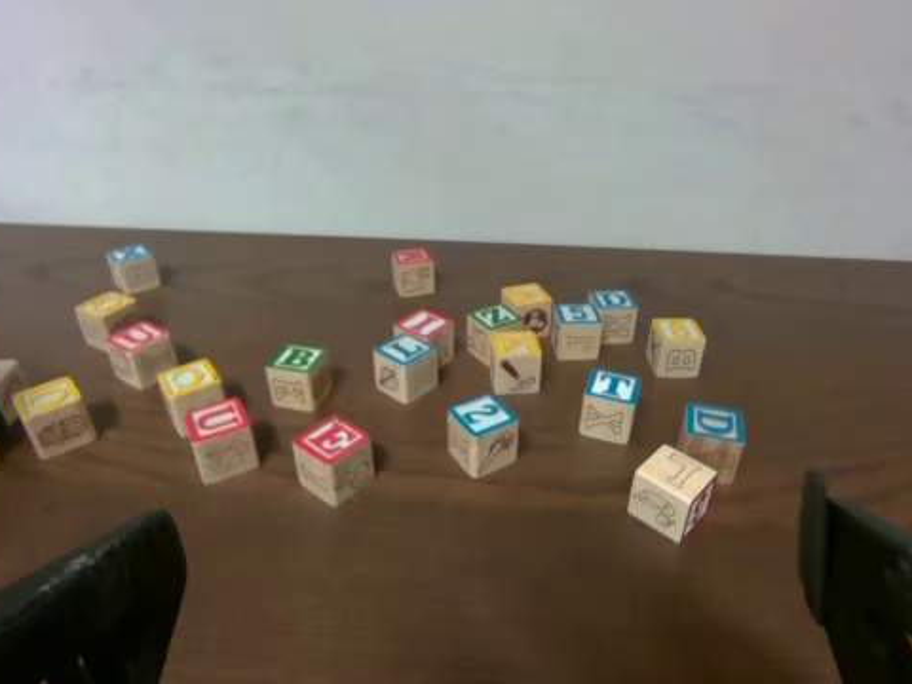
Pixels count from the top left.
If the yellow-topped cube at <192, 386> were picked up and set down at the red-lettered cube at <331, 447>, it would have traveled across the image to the right.
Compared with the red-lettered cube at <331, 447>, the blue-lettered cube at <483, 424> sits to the right in the photo.
